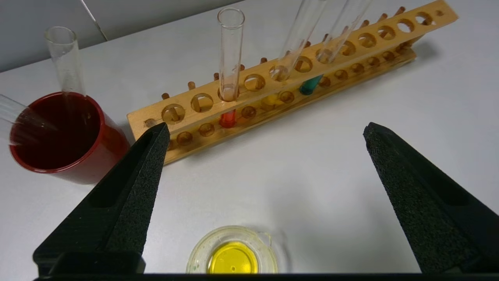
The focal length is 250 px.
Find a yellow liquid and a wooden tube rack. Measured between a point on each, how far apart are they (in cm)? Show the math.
Yellow liquid: pixel (232, 260), depth: about 27.9 cm
Wooden tube rack: pixel (376, 52), depth: about 29.6 cm
Difference across the image: about 29.2 cm
Depth difference = 29.6 - 27.9 = 1.7 cm
Total distance = sqrt(difference across the image^2 + depth difference^2) = sqrt(29.2^2 + 1.7^2) = 29.2 cm
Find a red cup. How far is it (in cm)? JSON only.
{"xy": [76, 149], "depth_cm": 29.1}
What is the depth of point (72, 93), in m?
0.23
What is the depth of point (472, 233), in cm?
6.5
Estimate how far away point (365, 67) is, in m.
0.37
